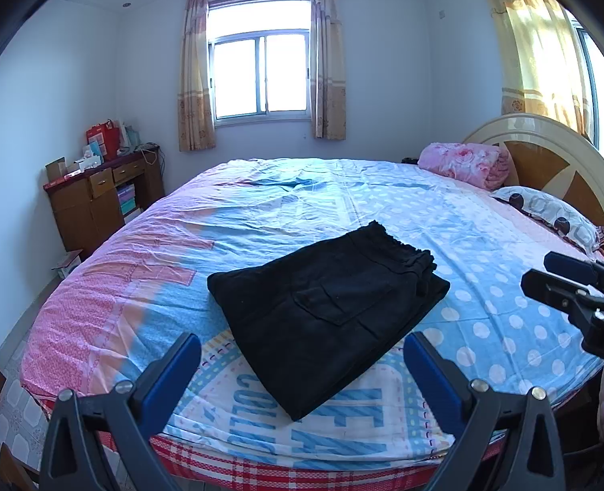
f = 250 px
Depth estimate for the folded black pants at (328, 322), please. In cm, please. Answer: The depth is 26.0 cm.
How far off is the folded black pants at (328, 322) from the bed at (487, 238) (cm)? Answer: Estimated: 54.1 cm.
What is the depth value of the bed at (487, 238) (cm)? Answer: It's about 51.5 cm away.
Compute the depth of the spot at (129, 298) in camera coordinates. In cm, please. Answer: 31.6 cm or so.
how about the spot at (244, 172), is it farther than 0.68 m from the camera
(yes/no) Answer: Yes
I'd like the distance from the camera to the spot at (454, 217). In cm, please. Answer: Roughly 61.9 cm.
